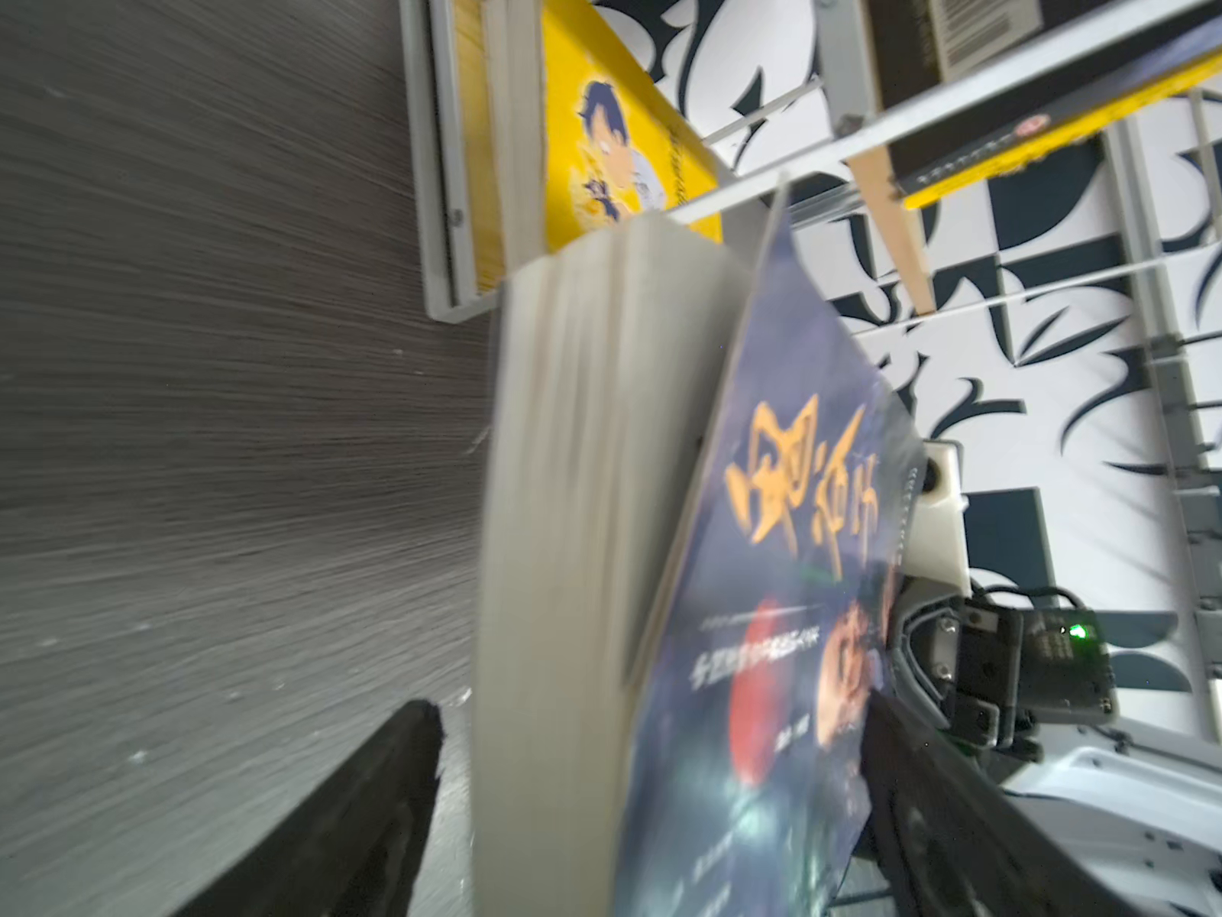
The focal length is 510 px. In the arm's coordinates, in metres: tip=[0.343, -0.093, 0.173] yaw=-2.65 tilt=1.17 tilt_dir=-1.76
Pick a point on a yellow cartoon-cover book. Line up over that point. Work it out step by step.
Yellow cartoon-cover book: at (632, 160)
Spot straight below the gripper: (267, 686)
Gap right in the image ≈ 0.102 m
Gap up in the image ≈ 0.258 m
Image right, in the arm's axes = (cos(yaw), sin(yaw)) = (cos(-2.65), sin(-2.65)) = (-0.882, -0.472)
Image up, in the arm's axes = (-sin(yaw), cos(yaw)) = (0.472, -0.882)
Move = gap right · image right + gap up · image up = 0.102 · (-0.882, -0.472) + 0.258 · (0.472, -0.882) = (0.032, -0.276) m
Goal = tip + move = (0.343, -0.093) + (0.032, -0.276) = (0.375, -0.369) m
Distance to move = √(0.032² + (-0.276)²) = 0.278 m
Lined up before moving (within 0.02 m)? 0.278 ≥ 0.02, so no
